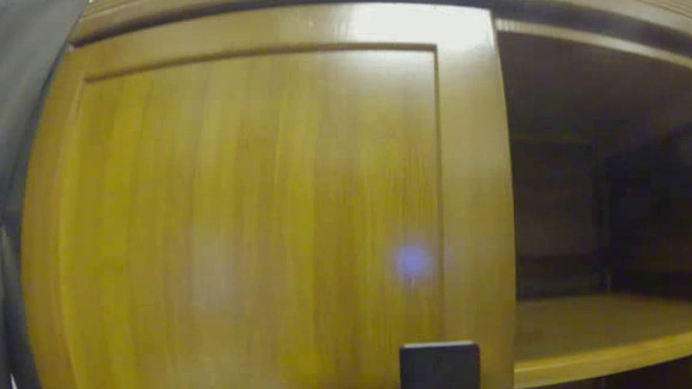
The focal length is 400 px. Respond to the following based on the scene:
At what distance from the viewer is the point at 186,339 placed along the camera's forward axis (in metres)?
0.17

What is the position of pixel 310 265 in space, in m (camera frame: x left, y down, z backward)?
(0.017, 0.036, -0.176)

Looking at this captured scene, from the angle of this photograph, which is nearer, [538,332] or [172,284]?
[172,284]

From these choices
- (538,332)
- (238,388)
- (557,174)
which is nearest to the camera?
(238,388)

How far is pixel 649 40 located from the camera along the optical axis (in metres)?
0.20

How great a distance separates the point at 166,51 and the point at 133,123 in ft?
0.17

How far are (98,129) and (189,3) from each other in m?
0.10

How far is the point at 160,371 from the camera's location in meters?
0.17

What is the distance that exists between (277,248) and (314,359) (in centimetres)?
6.1

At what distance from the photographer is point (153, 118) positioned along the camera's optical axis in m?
0.19

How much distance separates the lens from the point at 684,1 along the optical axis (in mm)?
195

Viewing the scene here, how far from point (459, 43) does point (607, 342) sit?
0.775 ft

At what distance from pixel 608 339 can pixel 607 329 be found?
3.4 cm

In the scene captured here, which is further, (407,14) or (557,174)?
(557,174)

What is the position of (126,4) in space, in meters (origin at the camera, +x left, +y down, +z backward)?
(0.166, -0.158, -0.219)

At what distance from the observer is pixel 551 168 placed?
20.58 inches

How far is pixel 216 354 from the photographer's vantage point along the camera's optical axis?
171 mm

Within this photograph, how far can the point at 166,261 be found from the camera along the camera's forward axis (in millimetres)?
180

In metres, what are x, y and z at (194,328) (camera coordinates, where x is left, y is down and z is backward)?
(0.078, 0.072, -0.174)

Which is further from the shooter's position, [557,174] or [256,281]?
[557,174]

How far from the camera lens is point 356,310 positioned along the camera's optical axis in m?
0.17

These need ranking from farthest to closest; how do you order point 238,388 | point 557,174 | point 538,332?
point 557,174, point 538,332, point 238,388

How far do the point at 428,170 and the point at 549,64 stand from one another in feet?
0.52
